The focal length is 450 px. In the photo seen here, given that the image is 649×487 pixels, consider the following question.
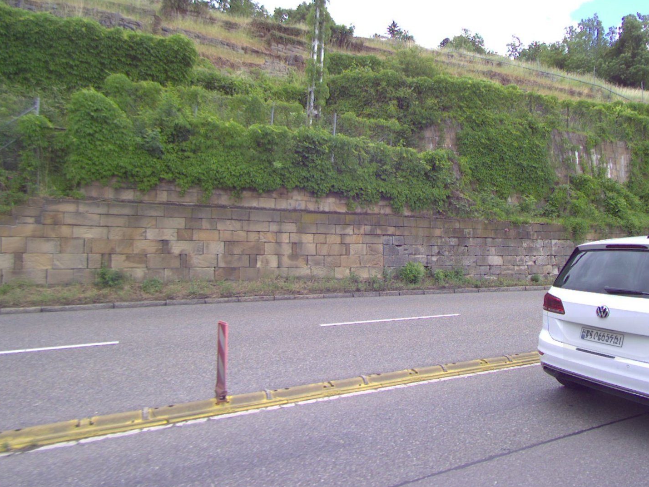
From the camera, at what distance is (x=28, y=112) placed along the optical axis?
996 centimetres

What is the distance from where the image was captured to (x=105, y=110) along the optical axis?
1007cm

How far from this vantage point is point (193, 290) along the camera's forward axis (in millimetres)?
10094

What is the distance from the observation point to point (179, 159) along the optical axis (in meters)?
10.8

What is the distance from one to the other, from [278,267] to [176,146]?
3.68 metres

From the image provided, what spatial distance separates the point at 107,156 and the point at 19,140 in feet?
5.73

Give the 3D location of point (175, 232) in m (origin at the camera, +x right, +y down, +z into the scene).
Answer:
(-3.35, -0.24, 10.47)

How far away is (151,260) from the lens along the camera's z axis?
10.2 metres

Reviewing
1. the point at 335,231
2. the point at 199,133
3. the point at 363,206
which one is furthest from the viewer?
the point at 363,206

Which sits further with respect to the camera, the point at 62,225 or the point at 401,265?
the point at 401,265

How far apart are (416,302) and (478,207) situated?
6.41 metres

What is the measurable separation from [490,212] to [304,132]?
7174 millimetres

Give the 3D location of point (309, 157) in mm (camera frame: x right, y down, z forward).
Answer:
(-390, -2231, 12139)

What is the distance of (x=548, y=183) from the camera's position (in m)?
17.0

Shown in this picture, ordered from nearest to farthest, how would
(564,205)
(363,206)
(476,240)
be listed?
(363,206)
(476,240)
(564,205)

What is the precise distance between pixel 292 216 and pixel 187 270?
2836 mm

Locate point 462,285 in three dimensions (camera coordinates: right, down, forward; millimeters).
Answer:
(4028, 1172, 12772)

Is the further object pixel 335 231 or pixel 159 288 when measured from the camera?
pixel 335 231

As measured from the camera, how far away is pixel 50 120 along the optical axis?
11.5 meters

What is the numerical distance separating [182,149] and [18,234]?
12.0 feet

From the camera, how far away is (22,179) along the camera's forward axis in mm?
9802

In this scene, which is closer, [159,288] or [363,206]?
[159,288]

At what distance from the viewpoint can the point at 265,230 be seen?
11.3 metres
